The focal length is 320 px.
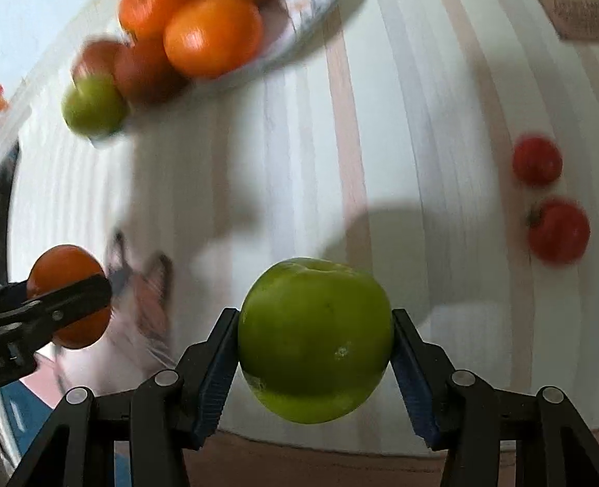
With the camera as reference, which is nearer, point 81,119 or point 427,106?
point 427,106

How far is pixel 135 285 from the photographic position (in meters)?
0.22

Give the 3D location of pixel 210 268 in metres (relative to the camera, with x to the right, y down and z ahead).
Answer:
(-0.053, 0.015, 0.187)

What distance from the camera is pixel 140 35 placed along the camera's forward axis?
0.568 feet

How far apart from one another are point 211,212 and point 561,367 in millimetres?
208

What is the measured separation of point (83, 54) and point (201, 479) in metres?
0.35

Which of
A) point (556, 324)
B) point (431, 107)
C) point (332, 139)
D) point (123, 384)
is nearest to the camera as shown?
point (556, 324)

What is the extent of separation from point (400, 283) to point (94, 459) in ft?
0.44

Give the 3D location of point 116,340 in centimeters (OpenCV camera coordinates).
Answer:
(-15.3, 8.1, 22.9)

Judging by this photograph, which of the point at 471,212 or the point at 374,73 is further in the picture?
the point at 374,73

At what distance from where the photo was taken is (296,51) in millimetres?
173

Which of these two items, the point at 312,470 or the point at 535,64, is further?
the point at 312,470

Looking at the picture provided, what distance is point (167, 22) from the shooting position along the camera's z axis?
6.69 inches

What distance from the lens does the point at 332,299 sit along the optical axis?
93mm

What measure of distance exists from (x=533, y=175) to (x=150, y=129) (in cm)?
25.4

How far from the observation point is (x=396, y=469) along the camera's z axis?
0.13 metres

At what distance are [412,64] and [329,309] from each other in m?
0.13

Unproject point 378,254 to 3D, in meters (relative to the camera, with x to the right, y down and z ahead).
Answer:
(0.036, 0.005, 0.146)

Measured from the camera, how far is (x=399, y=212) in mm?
143

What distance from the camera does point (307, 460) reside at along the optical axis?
6.01 inches

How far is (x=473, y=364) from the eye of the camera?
124 millimetres

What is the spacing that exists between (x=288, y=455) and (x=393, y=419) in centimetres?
6.7

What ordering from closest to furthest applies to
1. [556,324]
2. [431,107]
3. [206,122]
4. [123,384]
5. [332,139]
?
[556,324]
[431,107]
[332,139]
[206,122]
[123,384]
